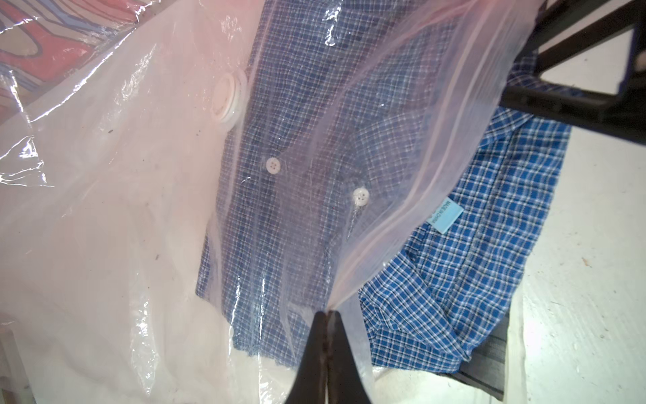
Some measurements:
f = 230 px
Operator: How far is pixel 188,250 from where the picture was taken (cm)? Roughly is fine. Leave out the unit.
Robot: 25
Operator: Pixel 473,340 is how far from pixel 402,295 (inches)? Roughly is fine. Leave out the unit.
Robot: 3
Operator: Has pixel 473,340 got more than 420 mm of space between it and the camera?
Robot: No.
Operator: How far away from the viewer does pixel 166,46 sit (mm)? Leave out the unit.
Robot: 272
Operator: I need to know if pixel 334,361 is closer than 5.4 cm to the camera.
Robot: No.
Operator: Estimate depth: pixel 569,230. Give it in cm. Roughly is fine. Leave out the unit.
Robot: 18
